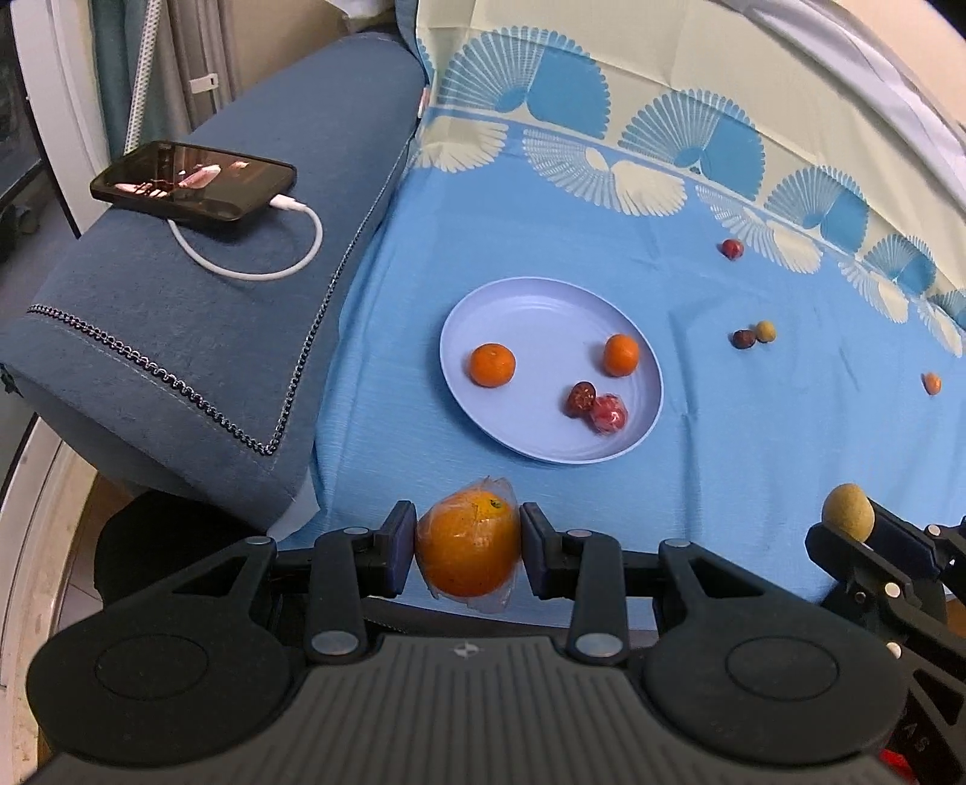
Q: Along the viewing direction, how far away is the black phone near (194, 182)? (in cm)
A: 23.0 cm
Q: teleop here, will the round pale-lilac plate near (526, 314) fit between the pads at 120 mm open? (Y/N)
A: N
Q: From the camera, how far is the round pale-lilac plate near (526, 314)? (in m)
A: 0.418 m
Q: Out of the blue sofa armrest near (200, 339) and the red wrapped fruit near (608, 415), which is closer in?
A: the blue sofa armrest
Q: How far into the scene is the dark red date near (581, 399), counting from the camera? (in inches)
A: 14.1 in
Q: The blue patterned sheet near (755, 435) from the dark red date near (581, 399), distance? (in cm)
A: 19.8 cm
